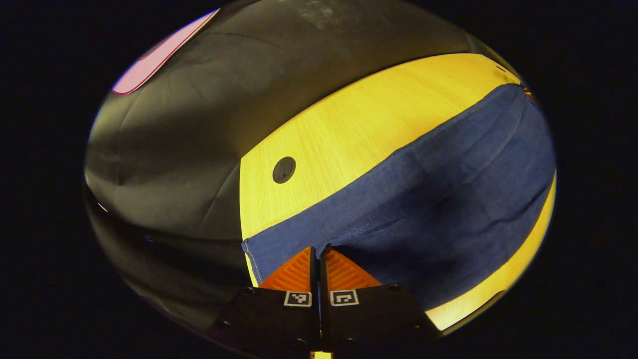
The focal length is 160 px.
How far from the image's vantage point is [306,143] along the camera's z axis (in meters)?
0.26

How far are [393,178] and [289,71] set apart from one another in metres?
0.23

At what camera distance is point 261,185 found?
28.0 centimetres

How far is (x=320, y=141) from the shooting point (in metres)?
0.24

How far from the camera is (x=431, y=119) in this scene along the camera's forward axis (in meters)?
0.16

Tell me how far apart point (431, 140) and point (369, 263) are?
0.16 m

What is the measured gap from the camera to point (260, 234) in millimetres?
224

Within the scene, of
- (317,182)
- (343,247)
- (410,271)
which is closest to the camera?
(410,271)

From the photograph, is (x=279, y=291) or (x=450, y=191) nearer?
(x=279, y=291)

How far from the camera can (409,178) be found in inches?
5.53

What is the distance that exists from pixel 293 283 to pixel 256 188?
239mm

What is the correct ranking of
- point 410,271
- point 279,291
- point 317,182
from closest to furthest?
point 279,291 → point 410,271 → point 317,182

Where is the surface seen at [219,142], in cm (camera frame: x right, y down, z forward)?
(-20.0, -9.2, 26.8)

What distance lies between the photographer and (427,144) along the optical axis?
13.9 cm

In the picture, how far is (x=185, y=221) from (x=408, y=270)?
23.00 inches

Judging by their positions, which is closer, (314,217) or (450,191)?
(450,191)

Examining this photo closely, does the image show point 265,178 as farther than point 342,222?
Yes

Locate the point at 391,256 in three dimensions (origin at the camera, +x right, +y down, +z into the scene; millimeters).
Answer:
(67, 77, 122)

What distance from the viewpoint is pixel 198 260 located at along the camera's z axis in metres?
0.37

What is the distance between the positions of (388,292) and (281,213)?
0.647 feet

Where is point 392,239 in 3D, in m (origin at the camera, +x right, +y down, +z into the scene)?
(0.068, 0.060, 0.128)

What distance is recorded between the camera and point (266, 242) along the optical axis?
21.2cm

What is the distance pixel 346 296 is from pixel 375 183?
0.420 ft
